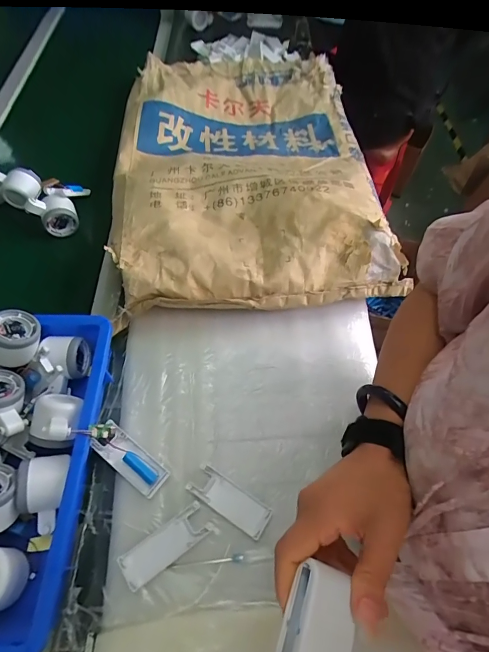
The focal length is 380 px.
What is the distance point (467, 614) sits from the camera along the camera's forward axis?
0.241 meters

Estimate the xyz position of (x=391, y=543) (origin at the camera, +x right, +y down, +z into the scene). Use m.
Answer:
(0.097, 0.144, 0.251)

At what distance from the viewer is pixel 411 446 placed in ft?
0.914

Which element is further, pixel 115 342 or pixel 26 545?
pixel 115 342

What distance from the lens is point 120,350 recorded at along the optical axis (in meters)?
0.573

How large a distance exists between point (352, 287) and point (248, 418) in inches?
9.97

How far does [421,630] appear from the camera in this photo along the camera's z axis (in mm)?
392

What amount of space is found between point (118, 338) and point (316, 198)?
14.84 inches

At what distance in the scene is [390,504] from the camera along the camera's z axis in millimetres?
263

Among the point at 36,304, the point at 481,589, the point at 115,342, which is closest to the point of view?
the point at 481,589

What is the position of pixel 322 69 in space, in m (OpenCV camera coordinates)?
(0.190, -0.628, 0.932)

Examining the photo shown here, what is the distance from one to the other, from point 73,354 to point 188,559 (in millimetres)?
292

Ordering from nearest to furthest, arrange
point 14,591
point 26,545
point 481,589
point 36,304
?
point 481,589, point 14,591, point 26,545, point 36,304

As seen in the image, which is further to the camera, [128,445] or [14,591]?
[128,445]

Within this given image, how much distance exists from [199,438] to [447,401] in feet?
1.117

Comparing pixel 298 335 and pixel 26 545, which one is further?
pixel 298 335

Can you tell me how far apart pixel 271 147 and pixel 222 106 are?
0.180m

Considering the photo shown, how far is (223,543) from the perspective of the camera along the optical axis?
446mm

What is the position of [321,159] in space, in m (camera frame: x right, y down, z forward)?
(0.158, -0.344, 0.785)

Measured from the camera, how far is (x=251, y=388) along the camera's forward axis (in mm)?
550

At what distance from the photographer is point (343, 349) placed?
1.901 feet

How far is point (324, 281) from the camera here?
577 mm

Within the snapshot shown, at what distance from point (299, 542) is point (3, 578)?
13.04 inches
